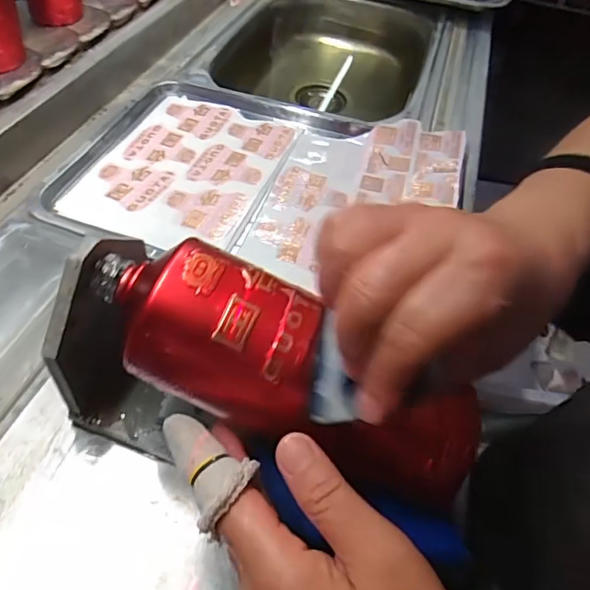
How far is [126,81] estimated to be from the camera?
0.657 m

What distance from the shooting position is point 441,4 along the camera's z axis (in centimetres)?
82.8

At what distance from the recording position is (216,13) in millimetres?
838

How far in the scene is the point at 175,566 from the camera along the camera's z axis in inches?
11.92

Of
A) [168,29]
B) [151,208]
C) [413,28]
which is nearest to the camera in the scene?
[151,208]

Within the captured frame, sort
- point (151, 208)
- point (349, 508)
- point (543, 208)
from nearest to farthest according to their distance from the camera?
point (349, 508) < point (543, 208) < point (151, 208)

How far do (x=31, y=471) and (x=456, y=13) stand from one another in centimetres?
89.7

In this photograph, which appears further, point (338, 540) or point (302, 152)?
point (302, 152)

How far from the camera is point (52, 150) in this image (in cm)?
55.5

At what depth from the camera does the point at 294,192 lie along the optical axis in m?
0.510

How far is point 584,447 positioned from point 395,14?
2.613 feet

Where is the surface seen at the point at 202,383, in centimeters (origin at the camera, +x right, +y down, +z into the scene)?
(-4.8, 4.4, 26.2)

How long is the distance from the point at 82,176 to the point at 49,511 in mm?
308

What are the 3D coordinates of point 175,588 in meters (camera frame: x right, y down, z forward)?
(-0.068, 0.159, 0.297)

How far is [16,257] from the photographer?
14.62 inches

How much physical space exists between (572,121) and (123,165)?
2208 millimetres

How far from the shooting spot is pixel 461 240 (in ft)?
0.653

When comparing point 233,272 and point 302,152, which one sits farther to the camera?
point 302,152

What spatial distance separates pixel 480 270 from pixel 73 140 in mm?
549

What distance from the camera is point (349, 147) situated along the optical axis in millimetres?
567

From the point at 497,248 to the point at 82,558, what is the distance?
280mm

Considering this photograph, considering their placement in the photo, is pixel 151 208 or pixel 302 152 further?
pixel 302 152

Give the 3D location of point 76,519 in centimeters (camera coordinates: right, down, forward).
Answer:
(-13.3, 13.3, 31.2)
